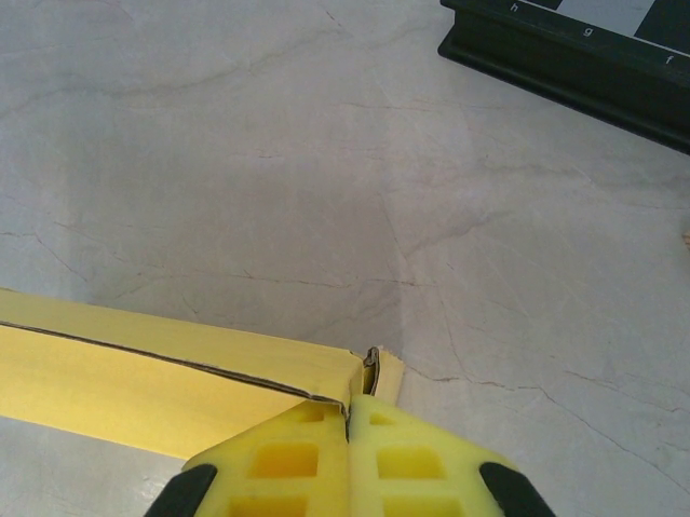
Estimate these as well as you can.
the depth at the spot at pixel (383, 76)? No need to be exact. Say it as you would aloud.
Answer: twenty-eight centimetres
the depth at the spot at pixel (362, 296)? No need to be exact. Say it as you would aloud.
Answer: twenty-four centimetres
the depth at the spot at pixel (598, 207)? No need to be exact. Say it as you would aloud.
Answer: twenty-three centimetres
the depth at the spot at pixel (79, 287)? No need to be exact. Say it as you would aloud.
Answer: twenty-seven centimetres
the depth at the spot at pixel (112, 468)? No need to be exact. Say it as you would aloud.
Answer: twenty-four centimetres
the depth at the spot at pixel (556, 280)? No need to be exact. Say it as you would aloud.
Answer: twenty-three centimetres
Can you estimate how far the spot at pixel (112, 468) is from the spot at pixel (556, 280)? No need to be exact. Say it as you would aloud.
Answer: twenty-seven centimetres
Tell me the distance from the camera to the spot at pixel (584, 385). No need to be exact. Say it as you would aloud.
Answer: twenty-one centimetres
